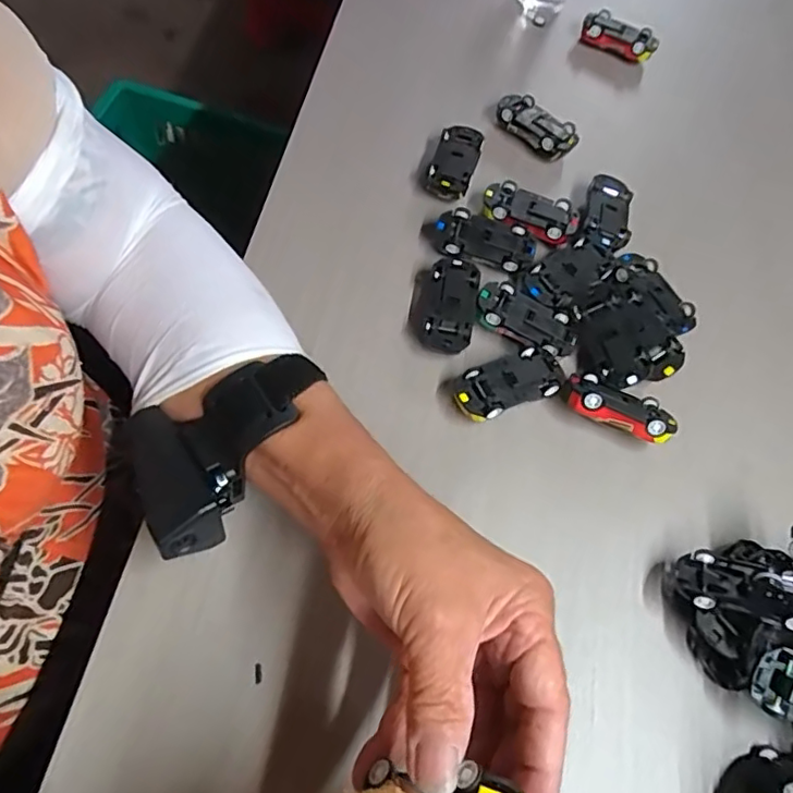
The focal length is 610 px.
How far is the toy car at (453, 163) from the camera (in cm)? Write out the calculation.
Opposite edges: (467, 126), (439, 199)
Actual span: about 5.4 cm
Span in pixels = sqrt((467 - 439)^2 + (199 - 126)^2) = 78 px
Distance = focal length * actual span / span in pixels = 610 * 5.4 / 78 = 42.2 cm
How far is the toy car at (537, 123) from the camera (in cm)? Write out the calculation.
Opposite edges: (499, 100), (572, 149)
Actual span: about 6.6 cm
Span in pixels = sqrt((572 - 499)^2 + (149 - 100)^2) = 88 px
Distance = focal length * actual span / span in pixels = 610 * 6.6 / 88 = 45.8 cm
